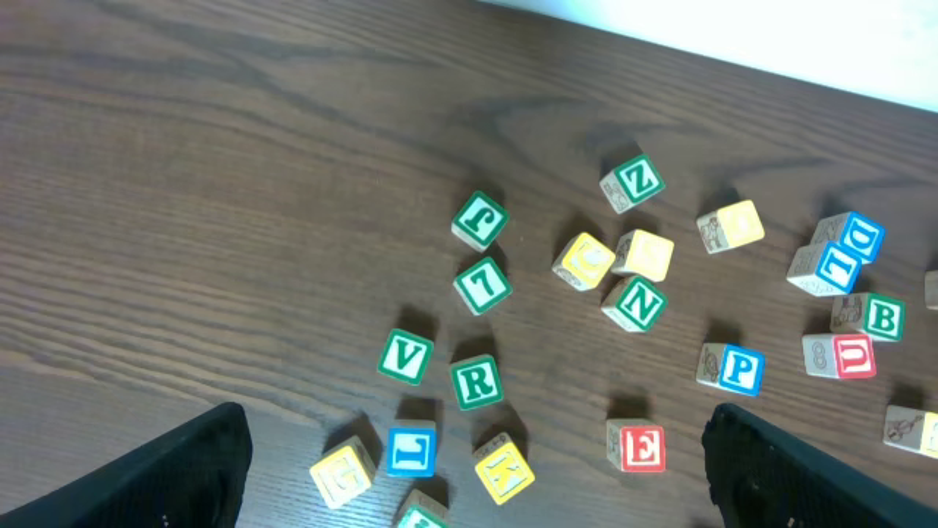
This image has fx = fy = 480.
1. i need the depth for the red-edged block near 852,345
0.342m
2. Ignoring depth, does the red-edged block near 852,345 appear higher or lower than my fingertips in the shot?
Higher
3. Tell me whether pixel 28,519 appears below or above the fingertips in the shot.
Below
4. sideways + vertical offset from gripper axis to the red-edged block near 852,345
Right 0.276m and down 0.131m
